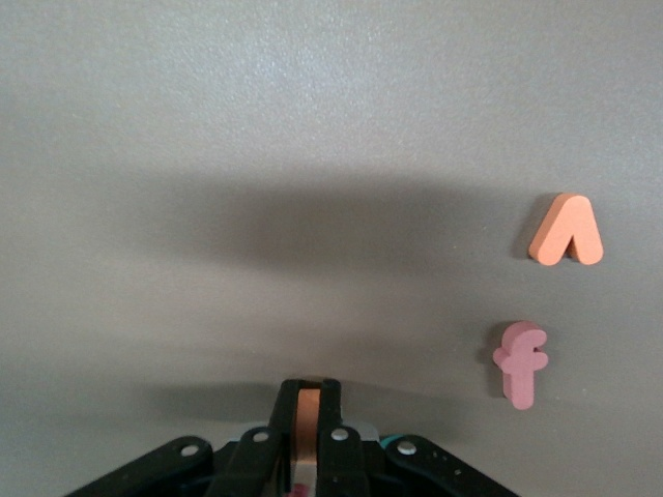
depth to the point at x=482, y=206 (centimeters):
13.8
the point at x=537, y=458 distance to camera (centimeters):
16.7
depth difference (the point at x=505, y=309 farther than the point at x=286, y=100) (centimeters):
2.0
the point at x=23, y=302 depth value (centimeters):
14.5
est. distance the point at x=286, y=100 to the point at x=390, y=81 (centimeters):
3.4
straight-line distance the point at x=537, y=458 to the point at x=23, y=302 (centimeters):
21.1
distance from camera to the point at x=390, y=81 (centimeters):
12.7
